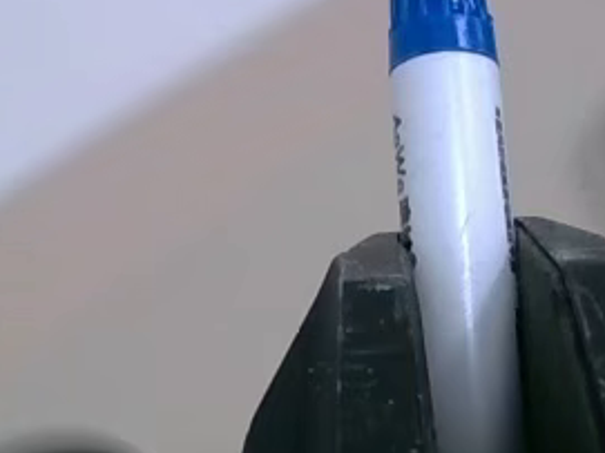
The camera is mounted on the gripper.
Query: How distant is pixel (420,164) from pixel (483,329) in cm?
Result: I get 2.0 centimetres.
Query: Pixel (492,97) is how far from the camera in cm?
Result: 9.9 centimetres from the camera.
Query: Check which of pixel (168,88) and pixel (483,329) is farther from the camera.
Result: pixel (168,88)
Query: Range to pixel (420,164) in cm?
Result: Depth: 9.4 centimetres.
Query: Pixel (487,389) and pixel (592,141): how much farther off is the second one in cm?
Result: About 31.6 centimetres.
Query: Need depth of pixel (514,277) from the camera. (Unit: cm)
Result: Depth: 9.0 centimetres.
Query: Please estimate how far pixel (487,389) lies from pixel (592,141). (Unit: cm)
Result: Just about 34.2 centimetres.
